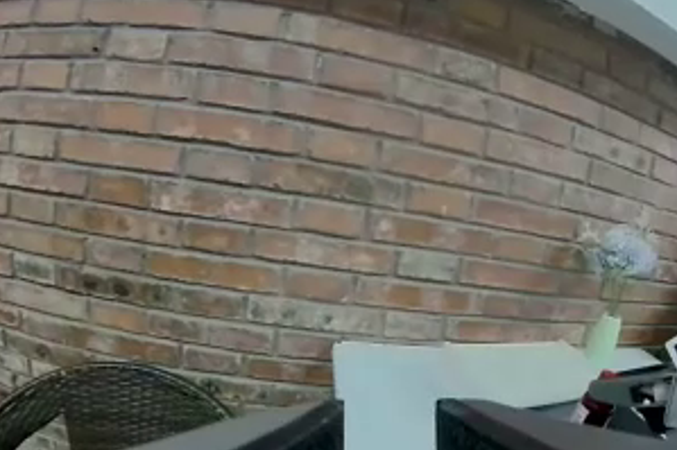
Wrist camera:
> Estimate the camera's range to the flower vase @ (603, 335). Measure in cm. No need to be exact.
Looks like 62cm.
